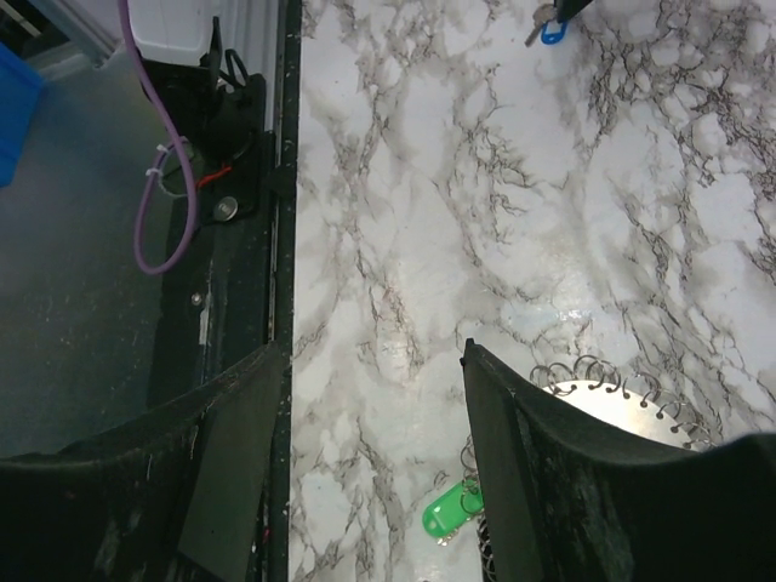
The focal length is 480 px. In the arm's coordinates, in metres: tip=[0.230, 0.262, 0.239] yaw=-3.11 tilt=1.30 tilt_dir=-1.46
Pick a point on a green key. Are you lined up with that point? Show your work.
Green key: at (458, 503)
Going straight down, the gripper lands at: (474, 439)
Gap right in the image ≈ -0.013 m
Gap up in the image ≈ -0.044 m
Image right, in the arm's axes = (cos(yaw), sin(yaw)) = (cos(-3.11), sin(-3.11)) = (-1.000, -0.032)
Image up, in the arm's axes = (-sin(yaw), cos(yaw)) = (0.032, -1.000)
Move = gap right · image right + gap up · image up = -0.013 · (-1.000, -0.032) + (-0.044) · (0.032, -1.000) = (0.012, 0.044) m
New position = tip + move = (0.230, 0.262) + (0.012, 0.044) = (0.242, 0.306) m
Distance to move = √(0.012² + 0.044²) = 0.046 m
Lined up (within 0.02 m)? 0.046 ≥ 0.02, so no
